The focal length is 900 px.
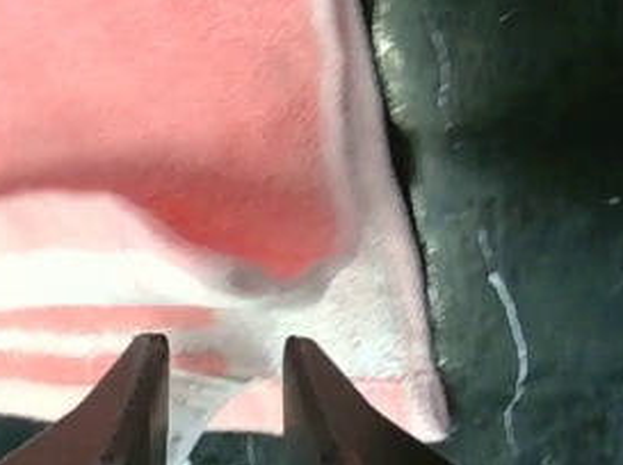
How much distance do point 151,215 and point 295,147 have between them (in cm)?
4.3

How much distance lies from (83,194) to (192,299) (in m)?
0.039

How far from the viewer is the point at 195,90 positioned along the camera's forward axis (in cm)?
19.8

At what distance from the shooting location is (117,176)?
0.710 ft

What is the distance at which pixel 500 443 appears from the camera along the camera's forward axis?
0.680 feet

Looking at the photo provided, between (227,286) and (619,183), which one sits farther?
(227,286)

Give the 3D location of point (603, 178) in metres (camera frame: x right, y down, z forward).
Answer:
(0.056, -0.010, 0.176)

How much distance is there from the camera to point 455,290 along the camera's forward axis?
0.651 ft

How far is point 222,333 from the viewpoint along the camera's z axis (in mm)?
224

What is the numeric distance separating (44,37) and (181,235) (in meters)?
0.059

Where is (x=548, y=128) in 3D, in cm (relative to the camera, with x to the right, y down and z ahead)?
(4.6, -2.0, 17.8)

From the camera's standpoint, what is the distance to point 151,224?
21.3 centimetres

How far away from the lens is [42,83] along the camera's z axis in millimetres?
218

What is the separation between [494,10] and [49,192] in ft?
0.394

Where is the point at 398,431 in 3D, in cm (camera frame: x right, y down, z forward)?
(1.0, 2.3, 10.3)

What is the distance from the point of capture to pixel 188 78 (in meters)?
0.198

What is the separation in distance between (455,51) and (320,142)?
3.3cm

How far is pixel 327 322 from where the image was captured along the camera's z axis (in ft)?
0.686

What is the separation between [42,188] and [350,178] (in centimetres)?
8.6
